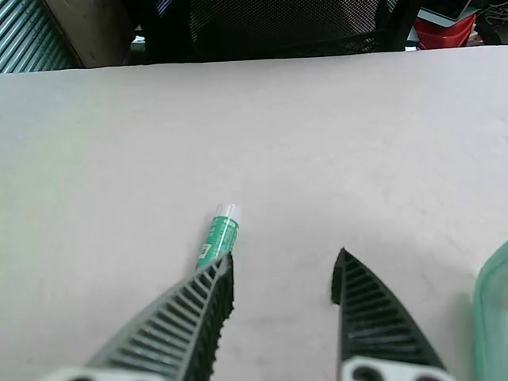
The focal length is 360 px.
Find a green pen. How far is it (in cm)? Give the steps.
Location: (218, 236)
Edge pixels: (207, 232), (234, 243)
Span in the image = √((234 - 207)² + (243 - 232)²) = 29 px
Actual span ≈ 1.9 cm
Distance from the camera = focal length · actual span / span in the image = 360 · 1.9 / 29 = 23.6 cm
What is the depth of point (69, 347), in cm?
21.2
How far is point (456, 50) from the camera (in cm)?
39.5
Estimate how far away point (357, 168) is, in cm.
29.4
